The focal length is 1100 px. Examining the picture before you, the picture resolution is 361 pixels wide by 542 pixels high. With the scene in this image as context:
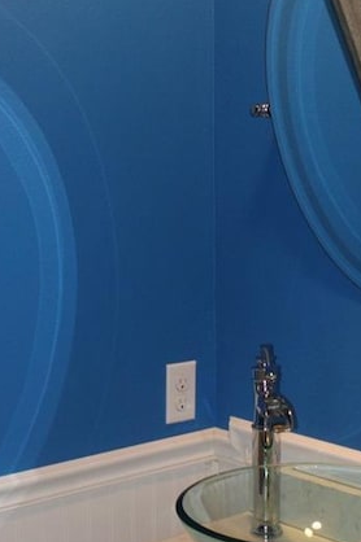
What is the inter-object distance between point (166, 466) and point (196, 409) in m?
0.13

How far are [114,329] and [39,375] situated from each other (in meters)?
0.18

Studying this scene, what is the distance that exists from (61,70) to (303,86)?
1.34 ft

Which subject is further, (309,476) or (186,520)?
(309,476)

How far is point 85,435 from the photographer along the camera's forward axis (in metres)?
1.95

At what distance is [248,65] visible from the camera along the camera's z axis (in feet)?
6.63

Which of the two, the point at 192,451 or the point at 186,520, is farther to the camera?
the point at 192,451

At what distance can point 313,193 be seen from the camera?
187 centimetres

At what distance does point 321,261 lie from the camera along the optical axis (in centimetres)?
192

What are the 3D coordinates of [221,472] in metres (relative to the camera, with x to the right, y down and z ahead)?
(0.07, 0.37, 2.00)

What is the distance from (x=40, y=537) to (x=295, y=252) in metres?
0.67

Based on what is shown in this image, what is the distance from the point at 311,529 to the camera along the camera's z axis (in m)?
1.86

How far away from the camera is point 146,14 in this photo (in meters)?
1.97

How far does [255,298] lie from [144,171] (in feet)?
1.03

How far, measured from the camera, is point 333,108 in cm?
183

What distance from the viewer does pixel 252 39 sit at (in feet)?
6.59

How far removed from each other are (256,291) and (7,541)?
0.64 metres

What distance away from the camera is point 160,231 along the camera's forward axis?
6.66 feet

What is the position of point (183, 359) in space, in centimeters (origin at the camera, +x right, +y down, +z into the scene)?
(1, 17, 209)

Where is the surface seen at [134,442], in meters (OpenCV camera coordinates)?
(-0.09, 0.32, 2.03)
